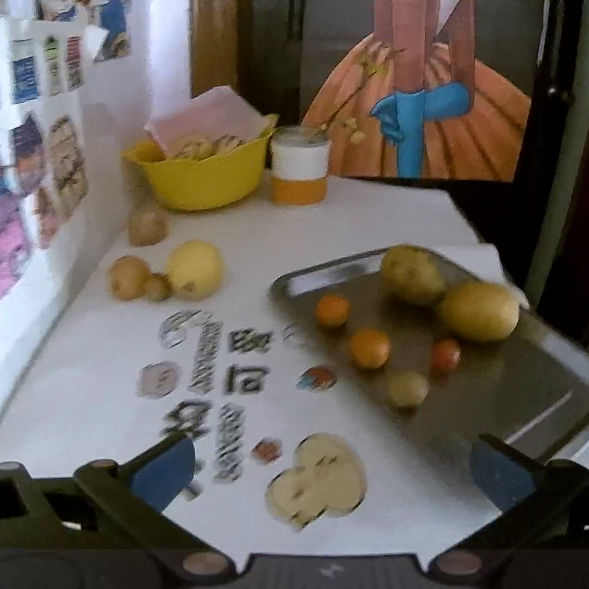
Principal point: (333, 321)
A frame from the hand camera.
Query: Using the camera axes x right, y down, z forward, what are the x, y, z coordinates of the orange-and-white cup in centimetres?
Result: (-4.0, -23.6, 53.2)
